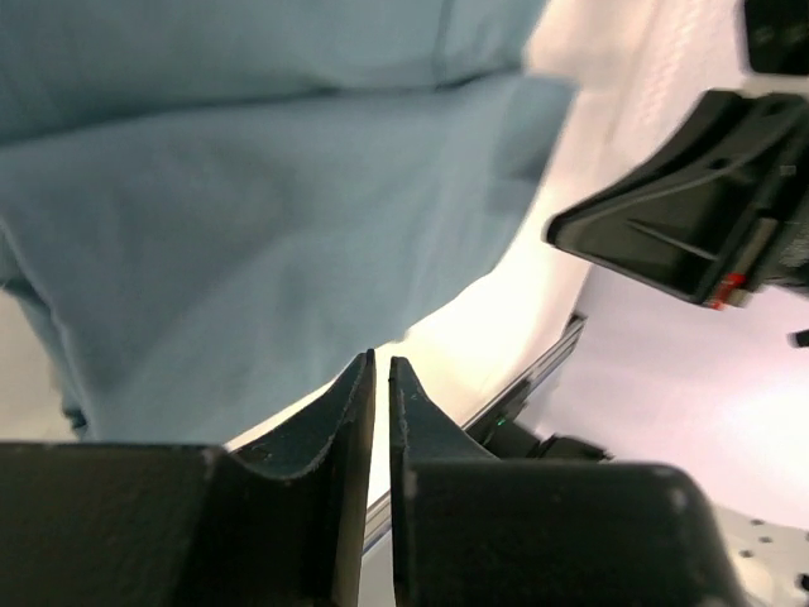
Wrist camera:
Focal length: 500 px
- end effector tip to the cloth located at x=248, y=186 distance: 0.080 meters
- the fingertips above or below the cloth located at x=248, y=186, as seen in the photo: below
